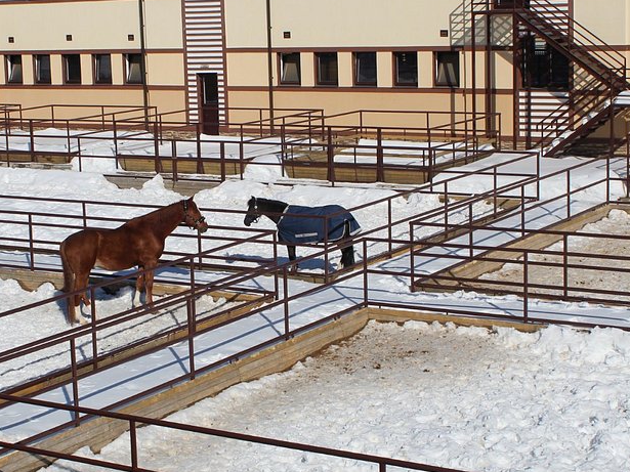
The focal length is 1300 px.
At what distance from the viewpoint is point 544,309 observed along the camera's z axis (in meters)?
18.4

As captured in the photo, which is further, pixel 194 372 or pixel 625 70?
pixel 625 70

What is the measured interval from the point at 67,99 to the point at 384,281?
26.4 m

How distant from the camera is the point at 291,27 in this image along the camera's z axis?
130 ft

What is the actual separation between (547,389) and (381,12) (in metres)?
24.1

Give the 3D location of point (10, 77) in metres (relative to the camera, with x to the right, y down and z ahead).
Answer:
(-10.84, -5.67, 45.80)

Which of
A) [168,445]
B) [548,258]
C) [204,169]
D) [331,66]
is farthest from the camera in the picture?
[331,66]

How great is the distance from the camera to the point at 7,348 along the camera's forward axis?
18.1 metres

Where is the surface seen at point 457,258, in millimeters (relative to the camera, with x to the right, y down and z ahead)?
(2254, 358, 20927)

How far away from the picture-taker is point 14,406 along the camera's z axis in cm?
1460

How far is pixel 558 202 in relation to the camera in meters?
26.7

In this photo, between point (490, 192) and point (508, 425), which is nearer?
point (508, 425)

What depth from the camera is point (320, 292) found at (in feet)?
64.7

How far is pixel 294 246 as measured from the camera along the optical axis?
2034 cm

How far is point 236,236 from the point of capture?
24.9 m

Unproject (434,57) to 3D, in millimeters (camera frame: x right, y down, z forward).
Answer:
(3397, -5072, 37388)

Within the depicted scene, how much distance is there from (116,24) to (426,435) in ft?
103

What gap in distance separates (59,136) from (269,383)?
23.1 meters

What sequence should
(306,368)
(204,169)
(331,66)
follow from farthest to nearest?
(331,66) > (204,169) > (306,368)

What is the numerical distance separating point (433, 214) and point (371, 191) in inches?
296

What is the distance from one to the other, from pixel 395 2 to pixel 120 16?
33.3ft

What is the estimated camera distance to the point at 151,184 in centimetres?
3051

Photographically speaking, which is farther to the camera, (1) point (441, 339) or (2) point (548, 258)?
(2) point (548, 258)
